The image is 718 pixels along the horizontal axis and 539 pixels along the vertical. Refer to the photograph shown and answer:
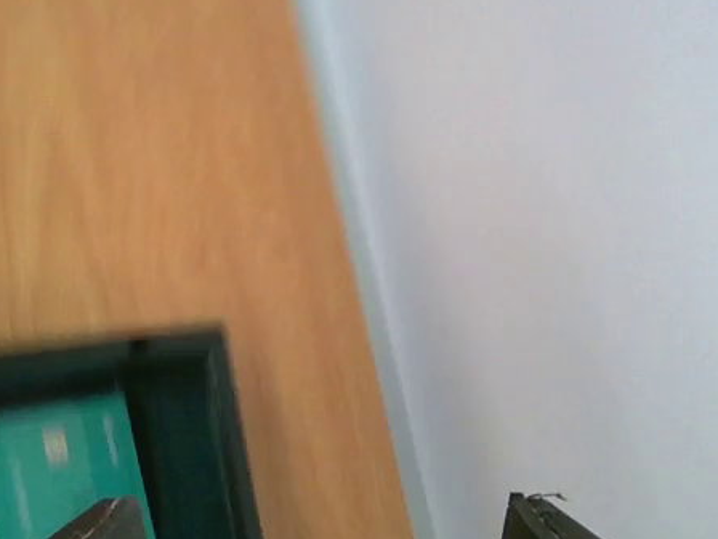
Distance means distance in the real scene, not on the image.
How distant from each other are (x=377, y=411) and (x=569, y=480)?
114 mm

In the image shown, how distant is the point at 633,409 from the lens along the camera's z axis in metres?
0.319

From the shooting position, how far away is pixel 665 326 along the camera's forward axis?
1.008ft

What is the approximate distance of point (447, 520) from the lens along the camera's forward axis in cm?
39.2

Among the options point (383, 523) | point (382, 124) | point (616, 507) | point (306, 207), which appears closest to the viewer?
point (616, 507)

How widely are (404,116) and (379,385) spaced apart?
0.171 meters

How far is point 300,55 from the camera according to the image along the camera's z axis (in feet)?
1.406

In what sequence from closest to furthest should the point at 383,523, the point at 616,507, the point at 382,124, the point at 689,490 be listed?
1. the point at 689,490
2. the point at 616,507
3. the point at 383,523
4. the point at 382,124

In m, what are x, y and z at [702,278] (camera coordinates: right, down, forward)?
(0.156, 0.004, 0.295)

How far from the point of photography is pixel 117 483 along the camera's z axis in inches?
9.46

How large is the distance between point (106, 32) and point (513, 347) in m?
0.279

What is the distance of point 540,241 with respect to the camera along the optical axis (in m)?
0.350

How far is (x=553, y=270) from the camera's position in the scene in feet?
1.133

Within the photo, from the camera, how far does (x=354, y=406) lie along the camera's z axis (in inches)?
14.59

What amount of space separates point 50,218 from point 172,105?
101mm

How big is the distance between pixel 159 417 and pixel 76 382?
42 mm

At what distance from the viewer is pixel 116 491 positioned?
239 mm

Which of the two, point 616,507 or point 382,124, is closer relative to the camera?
point 616,507

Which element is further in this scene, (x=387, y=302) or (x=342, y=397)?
(x=387, y=302)

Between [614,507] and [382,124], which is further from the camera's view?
[382,124]

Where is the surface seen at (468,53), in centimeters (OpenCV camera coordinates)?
(6.3, -12.4, 37.5)

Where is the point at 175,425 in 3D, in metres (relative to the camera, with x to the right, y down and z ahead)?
(-0.070, 0.059, 0.232)

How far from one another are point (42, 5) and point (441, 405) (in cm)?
31.4
